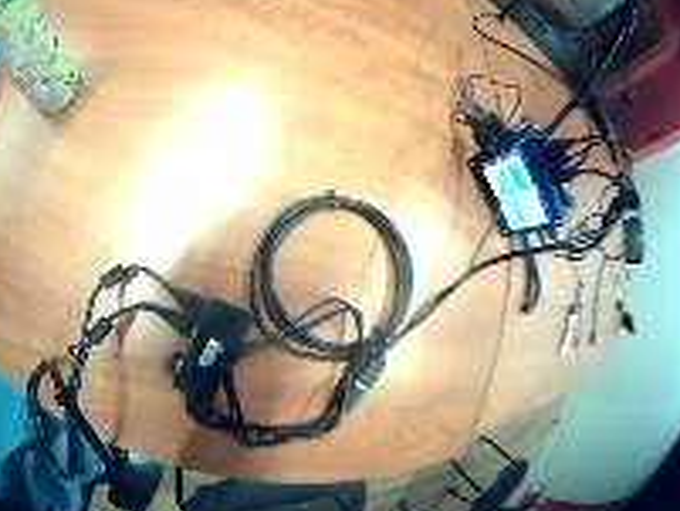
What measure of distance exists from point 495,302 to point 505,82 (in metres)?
0.39

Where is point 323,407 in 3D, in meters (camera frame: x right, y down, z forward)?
(-0.011, 0.153, 0.244)

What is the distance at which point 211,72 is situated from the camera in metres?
0.20

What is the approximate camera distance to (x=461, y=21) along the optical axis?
350 mm

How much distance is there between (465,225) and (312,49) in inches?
11.21

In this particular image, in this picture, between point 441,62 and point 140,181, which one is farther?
point 441,62

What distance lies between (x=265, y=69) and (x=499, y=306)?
0.41 meters

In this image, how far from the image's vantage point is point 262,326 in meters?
0.22

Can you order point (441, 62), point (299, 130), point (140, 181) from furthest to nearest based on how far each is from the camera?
point (441, 62) > point (299, 130) > point (140, 181)

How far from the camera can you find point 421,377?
28.0cm

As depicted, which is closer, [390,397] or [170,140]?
[170,140]

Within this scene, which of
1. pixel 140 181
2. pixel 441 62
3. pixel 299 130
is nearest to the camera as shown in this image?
pixel 140 181

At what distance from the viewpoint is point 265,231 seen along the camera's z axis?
21.0 centimetres

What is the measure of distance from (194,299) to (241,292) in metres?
0.04

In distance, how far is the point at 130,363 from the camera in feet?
0.59

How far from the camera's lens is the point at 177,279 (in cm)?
19.5

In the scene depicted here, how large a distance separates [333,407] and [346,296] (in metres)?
0.11

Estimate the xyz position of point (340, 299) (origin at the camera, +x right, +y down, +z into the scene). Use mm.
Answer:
(1, 41, 242)

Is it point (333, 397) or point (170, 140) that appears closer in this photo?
point (170, 140)

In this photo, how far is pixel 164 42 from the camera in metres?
0.18

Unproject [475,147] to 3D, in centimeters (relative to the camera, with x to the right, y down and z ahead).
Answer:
(19.2, -13.6, 31.5)

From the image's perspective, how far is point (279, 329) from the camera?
0.723ft

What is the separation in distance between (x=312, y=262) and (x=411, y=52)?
1.067ft
